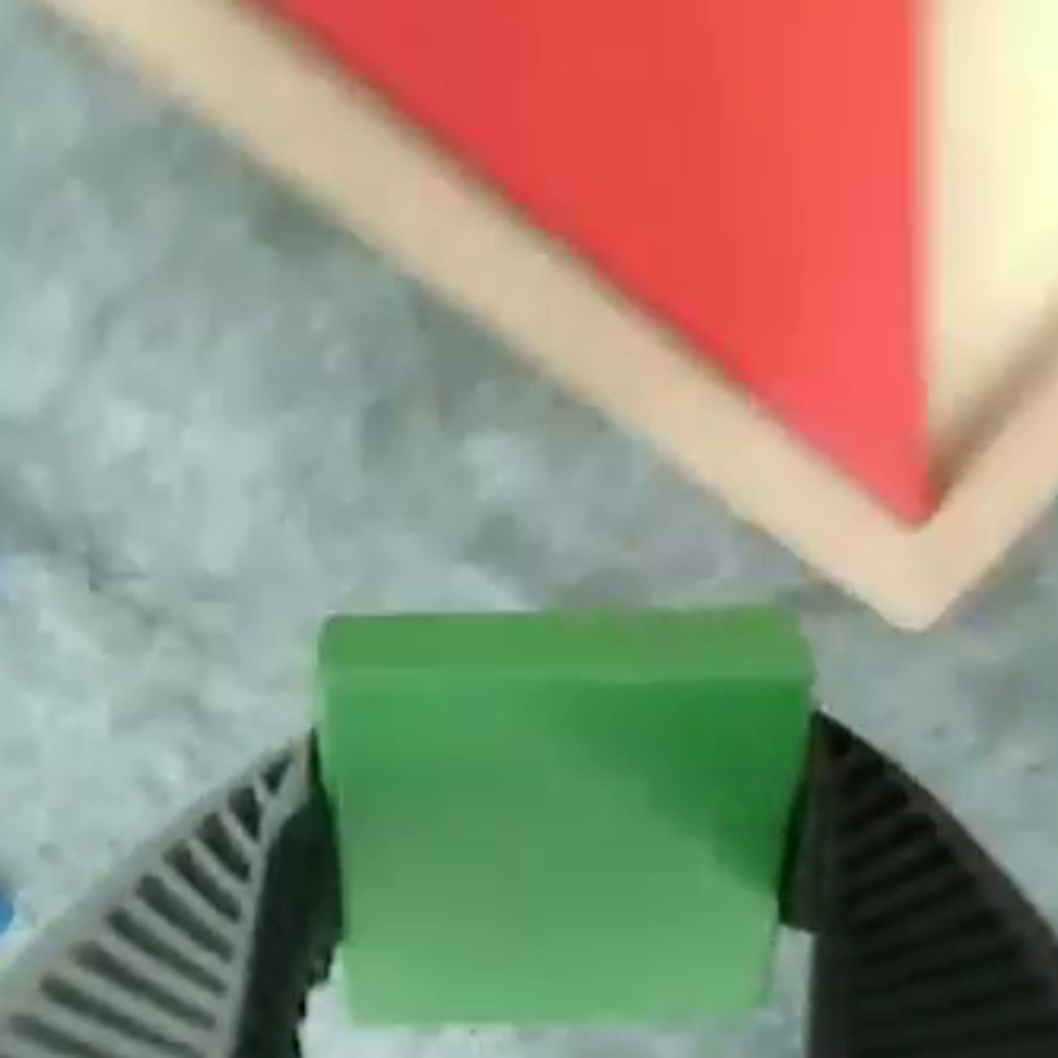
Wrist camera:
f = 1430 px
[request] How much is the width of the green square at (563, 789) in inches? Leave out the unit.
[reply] 1.5
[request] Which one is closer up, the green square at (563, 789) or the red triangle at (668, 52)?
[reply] green square
